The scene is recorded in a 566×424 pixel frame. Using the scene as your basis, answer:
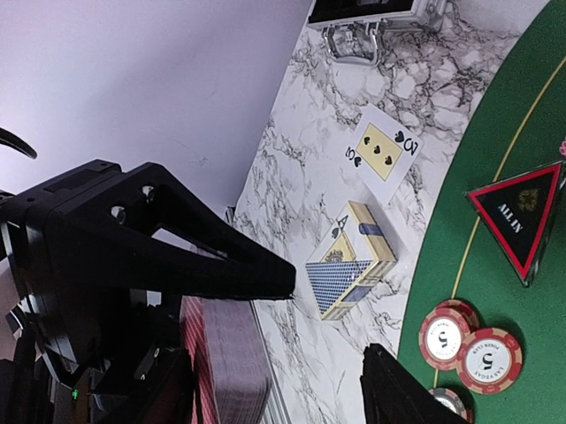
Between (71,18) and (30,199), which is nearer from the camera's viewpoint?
(30,199)

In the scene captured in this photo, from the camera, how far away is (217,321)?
8.3 centimetres

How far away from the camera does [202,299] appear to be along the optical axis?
0.090 m

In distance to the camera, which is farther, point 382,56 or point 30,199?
point 382,56

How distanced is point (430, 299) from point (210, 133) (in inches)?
19.01

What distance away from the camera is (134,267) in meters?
0.080

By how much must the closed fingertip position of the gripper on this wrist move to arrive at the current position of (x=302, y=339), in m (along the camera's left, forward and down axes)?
(-0.028, 0.228, 0.094)

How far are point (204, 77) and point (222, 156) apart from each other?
164 millimetres

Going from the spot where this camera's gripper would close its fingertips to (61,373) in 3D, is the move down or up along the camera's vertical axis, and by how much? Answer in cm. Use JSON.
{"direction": "down", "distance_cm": 2.7}

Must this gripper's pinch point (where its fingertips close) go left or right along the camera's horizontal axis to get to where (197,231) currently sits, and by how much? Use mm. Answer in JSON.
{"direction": "left", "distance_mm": 32}

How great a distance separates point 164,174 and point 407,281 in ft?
0.587

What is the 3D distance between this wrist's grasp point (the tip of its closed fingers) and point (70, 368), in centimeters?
10.4

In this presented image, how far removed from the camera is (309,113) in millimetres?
380

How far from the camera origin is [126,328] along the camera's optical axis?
0.141 m

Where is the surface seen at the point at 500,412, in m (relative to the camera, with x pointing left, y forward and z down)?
(-0.127, 0.112, 0.114)

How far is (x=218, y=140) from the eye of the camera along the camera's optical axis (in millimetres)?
568

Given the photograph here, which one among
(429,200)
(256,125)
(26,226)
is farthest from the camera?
(256,125)

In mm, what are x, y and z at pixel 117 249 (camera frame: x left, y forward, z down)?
(44, 77, 11)

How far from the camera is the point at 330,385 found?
0.261 meters

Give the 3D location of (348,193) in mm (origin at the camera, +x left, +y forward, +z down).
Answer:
(-69, 288, -16)

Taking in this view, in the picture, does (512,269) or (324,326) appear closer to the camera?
(512,269)

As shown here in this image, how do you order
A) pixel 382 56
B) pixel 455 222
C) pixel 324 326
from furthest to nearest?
pixel 324 326
pixel 382 56
pixel 455 222

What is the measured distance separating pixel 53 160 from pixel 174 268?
588 millimetres

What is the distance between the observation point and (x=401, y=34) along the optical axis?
23.3 cm

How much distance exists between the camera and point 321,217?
1.064 ft

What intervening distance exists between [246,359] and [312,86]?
379 millimetres

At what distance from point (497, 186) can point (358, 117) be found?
17.2cm
